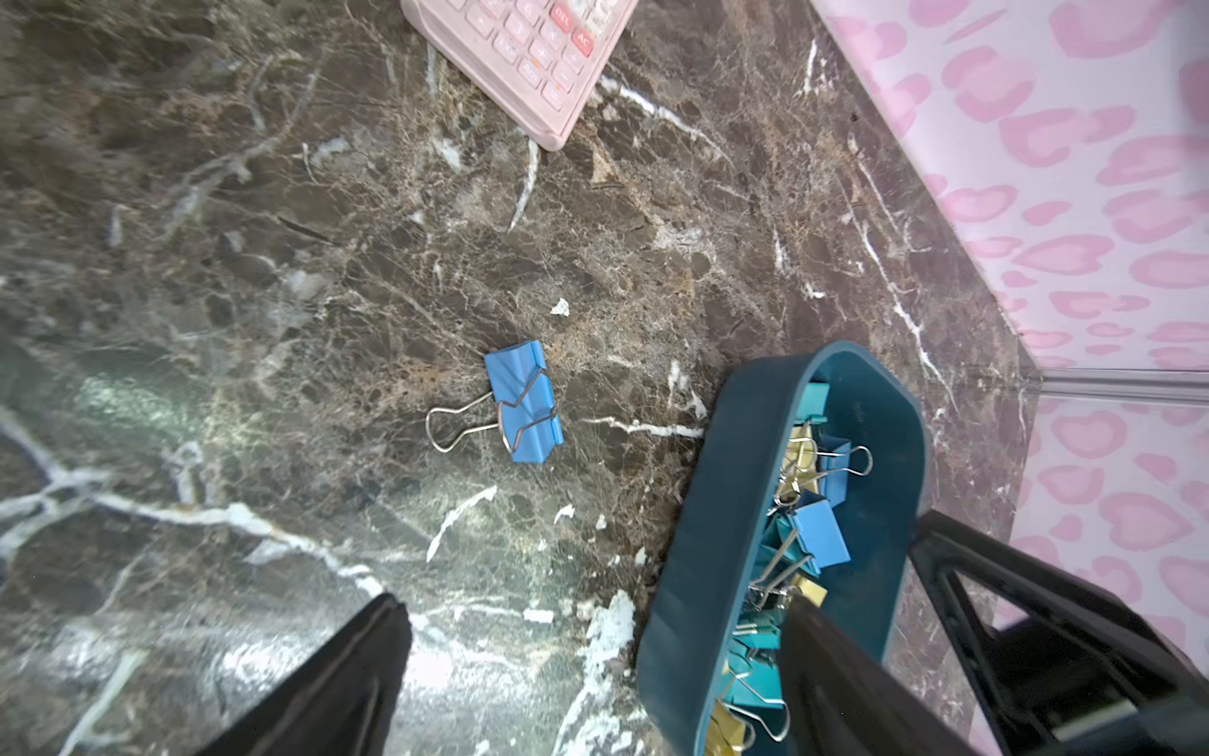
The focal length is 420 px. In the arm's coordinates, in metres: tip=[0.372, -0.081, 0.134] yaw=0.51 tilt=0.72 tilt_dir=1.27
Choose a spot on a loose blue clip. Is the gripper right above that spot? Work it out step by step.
Loose blue clip: pixel (523, 402)
Spot straight below the gripper: (453, 495)
Offset right in the image ≈ 0.025 m
Offset up in the image ≈ 0.040 m
Image right, in the arm's axes = (cos(yaw), sin(yaw)) = (cos(0.51), sin(0.51)) = (0.873, 0.488)
Image up, in the arm's axes = (-sin(yaw), cos(yaw)) = (-0.488, 0.873)
Move = offset right * image right + offset up * image up = 0.025 * (0.873, 0.488) + 0.040 * (-0.488, 0.873) = (0.002, 0.047) m
Target = tip + move = (0.372, -0.081) + (0.002, 0.047) = (0.374, -0.034) m
Distance to move = sqrt(0.002^2 + 0.047^2) = 0.047 m
Lined up (within 0.02 m)? 0.047 >= 0.02, so no
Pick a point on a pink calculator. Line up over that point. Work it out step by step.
Pink calculator: pixel (523, 52)
Spot straight below the gripper: (453, 495)
Offset right in the image ≈ 0.023 m
Offset up in the image ≈ 0.185 m
Image right, in the arm's axes = (cos(yaw), sin(yaw)) = (cos(0.51), sin(0.51)) = (0.873, 0.488)
Image up, in the arm's axes = (-sin(yaw), cos(yaw)) = (-0.488, 0.873)
Move = offset right * image right + offset up * image up = 0.023 * (0.873, 0.488) + 0.185 * (-0.488, 0.873) = (-0.070, 0.173) m
Target = tip + move = (0.372, -0.081) + (-0.070, 0.173) = (0.302, 0.092) m
Distance to move = sqrt((-0.070)^2 + 0.173^2) = 0.187 m
Already lined up (within 0.02 m)? 0.187 >= 0.02, so no
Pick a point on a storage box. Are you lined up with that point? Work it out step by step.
Storage box: pixel (718, 492)
Spot straight below the gripper: (453, 495)
Offset right in the image ≈ 0.133 m
Offset up in the image ≈ -0.009 m
Image right, in the arm's axes = (cos(yaw), sin(yaw)) = (cos(0.51), sin(0.51)) = (0.873, 0.488)
Image up, in the arm's axes = (-sin(yaw), cos(yaw)) = (-0.488, 0.873)
Move = offset right * image right + offset up * image up = 0.133 * (0.873, 0.488) + (-0.009) * (-0.488, 0.873) = (0.121, 0.057) m
Target = tip + move = (0.372, -0.081) + (0.121, 0.057) = (0.493, -0.024) m
Distance to move = sqrt(0.121^2 + 0.057^2) = 0.134 m
Lined up (within 0.02 m)? 0.134 >= 0.02, so no
